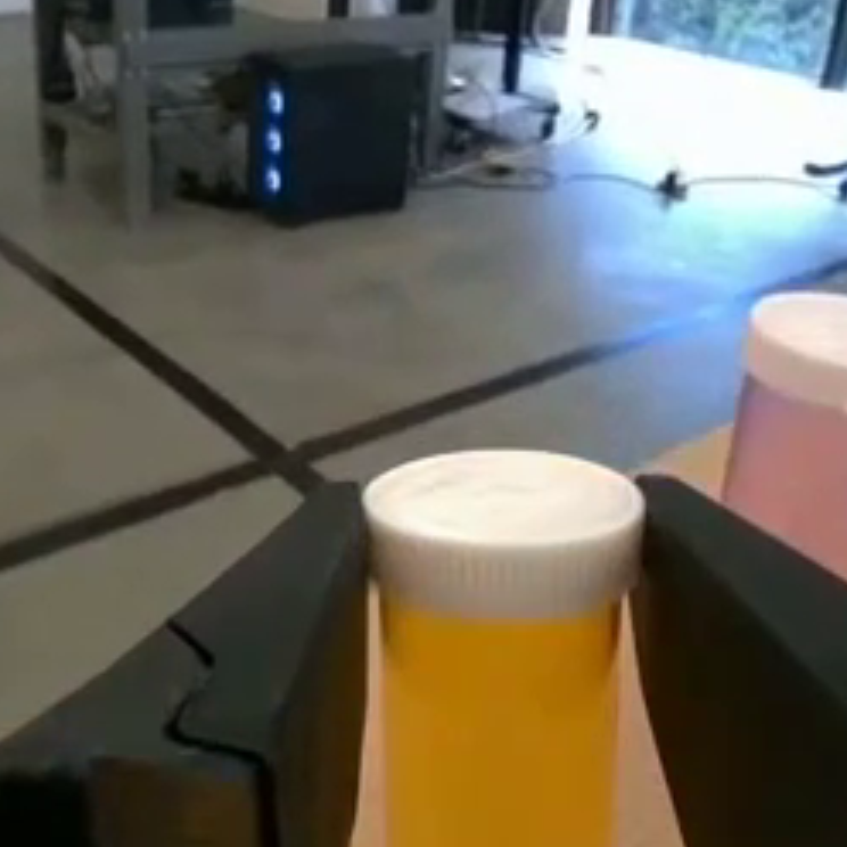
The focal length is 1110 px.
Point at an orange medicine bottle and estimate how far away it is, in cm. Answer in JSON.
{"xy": [503, 524], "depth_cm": 9.3}
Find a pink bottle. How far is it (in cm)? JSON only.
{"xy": [845, 360], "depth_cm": 14.5}
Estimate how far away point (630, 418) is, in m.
2.234
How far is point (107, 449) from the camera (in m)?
2.003
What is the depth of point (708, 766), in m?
0.082
